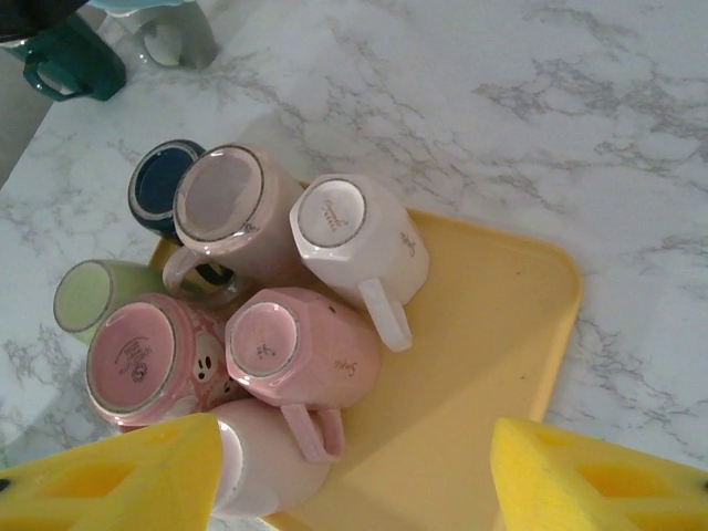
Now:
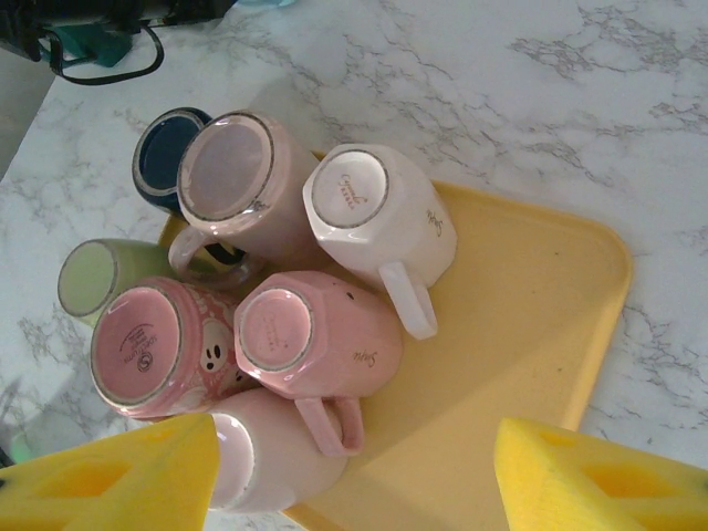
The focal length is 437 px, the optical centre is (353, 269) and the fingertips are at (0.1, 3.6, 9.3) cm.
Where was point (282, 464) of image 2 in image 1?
[268, 466]
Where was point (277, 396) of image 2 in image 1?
[264, 404]
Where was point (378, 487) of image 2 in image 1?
[358, 493]
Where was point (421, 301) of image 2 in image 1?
[397, 315]
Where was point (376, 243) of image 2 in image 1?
[356, 261]
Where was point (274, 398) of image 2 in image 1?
[261, 406]
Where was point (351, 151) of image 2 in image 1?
[333, 179]
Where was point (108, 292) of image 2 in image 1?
[104, 309]
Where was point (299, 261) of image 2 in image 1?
[284, 281]
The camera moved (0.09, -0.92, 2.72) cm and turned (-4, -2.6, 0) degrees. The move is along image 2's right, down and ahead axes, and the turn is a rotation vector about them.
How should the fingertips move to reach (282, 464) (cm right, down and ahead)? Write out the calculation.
Match in image 1: (268, 466)
Lens distortion: small
Without the rotation = (268, 466) rotated by (4, 2.6, 0) degrees = (291, 429)
Shift in y = 429 − 464 = -35 px
Pixels from centre = 429 − 269 = 160 px
Depth = (focal length × move down − pixels from centre × move ahead) ÷ shift = (437 × (-0.92) − 160 × 2.72) ÷ (-35) = (-402.04 − 435.2) ÷ (-35) = -837.24 ÷ (-35) = 23.9 cm
Right of the camera = (x − centre x) × depth ÷ focal length = (282 − 353) × 23.9 ÷ 437 = -3.9 cm
Down from the camera = (y − centre y) × depth ÷ focal length = (464 − 269) × 23.9 ÷ 437 = 10.7 cm
From the fingertips = (right, down, depth) − fingertips = (-3.9, 10.7, 23.9) − (0.1, 3.6, 9.3) = (-4.0, 7.1, 14.6) cm
If I closed now, would that point be between the fingertips? no
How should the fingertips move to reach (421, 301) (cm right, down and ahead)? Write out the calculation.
Match in image 1: (397, 315)
Lens distortion: small, but the point shifts too little to triangulate reliably
Estimated depth ≈ 26.5 cm
Right of the camera = (x − centre x) × depth ÷ focal length = (421 − 353) × 26.5 ÷ 437 = 4.1 cm
Down from the camera = (y − centre y) × depth ÷ focal length = (301 − 269) × 26.5 ÷ 437 = 1.9 cm
From the fingertips = (right, down, depth) − fingertips = (4.1, 1.9, 26.5) − (0.1, 3.6, 9.3) = (4.0, -1.7, 17.2) cm
If I closed now, would that point be between the fingertips? no
